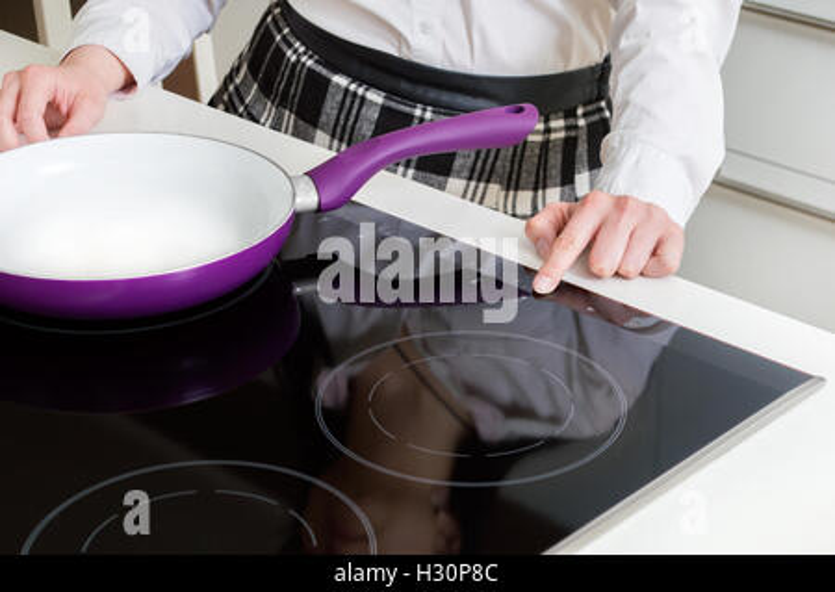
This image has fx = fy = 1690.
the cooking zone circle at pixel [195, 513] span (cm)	18.3
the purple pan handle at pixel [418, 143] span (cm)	17.6
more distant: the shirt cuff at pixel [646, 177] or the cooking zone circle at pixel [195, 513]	shirt cuff
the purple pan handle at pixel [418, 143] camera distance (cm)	127.9
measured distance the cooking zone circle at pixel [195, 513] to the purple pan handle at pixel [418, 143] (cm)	41.9
